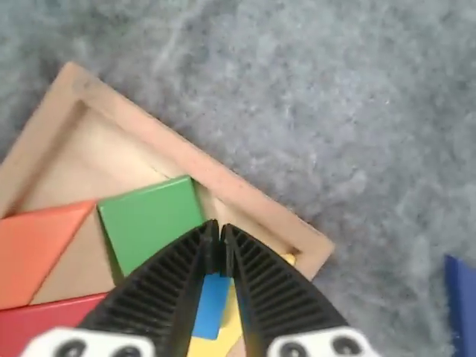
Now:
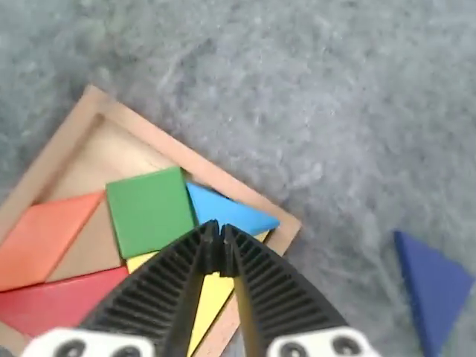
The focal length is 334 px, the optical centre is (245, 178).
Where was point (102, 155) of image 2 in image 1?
[87, 153]
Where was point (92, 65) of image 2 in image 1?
[67, 29]
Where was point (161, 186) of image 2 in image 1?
[161, 198]
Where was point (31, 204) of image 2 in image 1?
[5, 215]
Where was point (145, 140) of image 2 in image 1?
[140, 137]
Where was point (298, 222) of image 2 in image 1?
[331, 243]
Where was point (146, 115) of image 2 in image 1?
[140, 102]
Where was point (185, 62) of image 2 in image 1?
[194, 24]
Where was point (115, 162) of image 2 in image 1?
[104, 162]
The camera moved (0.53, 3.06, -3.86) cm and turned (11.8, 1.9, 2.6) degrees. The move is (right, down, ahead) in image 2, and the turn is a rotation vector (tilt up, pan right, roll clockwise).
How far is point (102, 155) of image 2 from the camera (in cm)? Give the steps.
In image 1: (87, 153)
Lens distortion: small
With the camera's turn undone = (87, 153) rotated by (-11.8, -1.9, -2.6) degrees = (72, 230)
Disparity in y = 230 − 155 = 75 px
Pixels from centre = 230 − 178 = 52 px
Depth = (focal length × move down − pixels from centre × move ahead) / disparity = (334 × 3.06 − 52 × (-3.86)) / 75 = (1022.04 − (-200.72)) / 75 = 1222.76 / 75 = 16.3 cm
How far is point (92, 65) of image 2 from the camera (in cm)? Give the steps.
In image 1: (67, 29)
Lens distortion: small
With the camera's turn undone = (67, 29) rotated by (-11.8, -1.9, -2.6) degrees = (60, 111)
Disparity in y = 111 − 65 = 46 px
Pixels from centre = 111 − 178 = -67 px
Depth = (focal length × move down − pixels from centre × move ahead) / disparity = (334 × 3.06 − (-67) × (-3.86)) / 46 = (1022.04 − 258.62) / 46 = 763.42 / 46 = 16.6 cm
